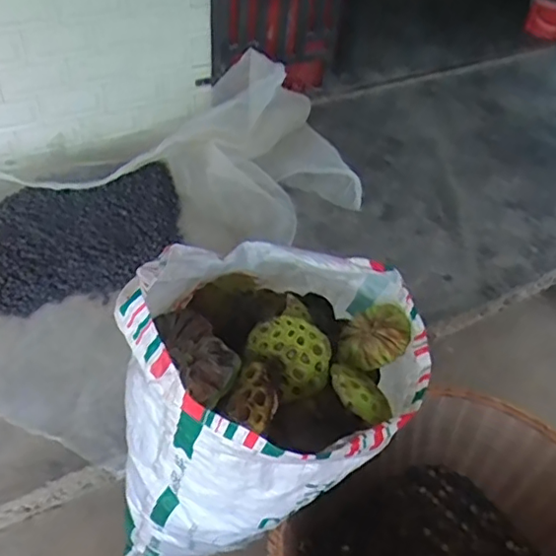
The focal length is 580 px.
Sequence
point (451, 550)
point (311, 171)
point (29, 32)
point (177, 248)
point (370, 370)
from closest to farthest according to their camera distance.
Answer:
point (370, 370) → point (177, 248) → point (451, 550) → point (29, 32) → point (311, 171)

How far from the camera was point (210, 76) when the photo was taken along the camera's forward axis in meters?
1.926

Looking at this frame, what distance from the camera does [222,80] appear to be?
190.6 centimetres

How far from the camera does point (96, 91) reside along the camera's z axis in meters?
1.853

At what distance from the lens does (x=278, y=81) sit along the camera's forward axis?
1774 mm

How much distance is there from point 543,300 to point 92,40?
60.42 inches

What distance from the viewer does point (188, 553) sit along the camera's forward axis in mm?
1105

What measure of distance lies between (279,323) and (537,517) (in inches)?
30.60

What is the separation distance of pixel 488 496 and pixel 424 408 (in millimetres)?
237

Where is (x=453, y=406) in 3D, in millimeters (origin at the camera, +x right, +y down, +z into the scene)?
(356, 260, 1183)

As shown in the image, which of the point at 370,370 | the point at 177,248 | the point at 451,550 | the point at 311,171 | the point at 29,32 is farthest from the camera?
the point at 311,171

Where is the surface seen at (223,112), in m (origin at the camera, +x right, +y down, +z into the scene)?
(-0.162, -0.490, 1.732)

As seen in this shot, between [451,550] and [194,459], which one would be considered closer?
[194,459]

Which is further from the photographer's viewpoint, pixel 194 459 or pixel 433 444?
pixel 433 444

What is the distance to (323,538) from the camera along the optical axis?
1.208m

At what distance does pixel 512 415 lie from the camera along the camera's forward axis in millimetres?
1128

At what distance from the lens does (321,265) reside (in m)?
0.823

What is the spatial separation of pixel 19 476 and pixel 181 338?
732 millimetres

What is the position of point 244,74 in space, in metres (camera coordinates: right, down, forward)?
(-0.101, -0.620, 1.779)

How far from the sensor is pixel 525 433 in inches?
44.68

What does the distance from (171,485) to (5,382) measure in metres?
0.674

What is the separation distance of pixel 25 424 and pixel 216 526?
0.639 meters
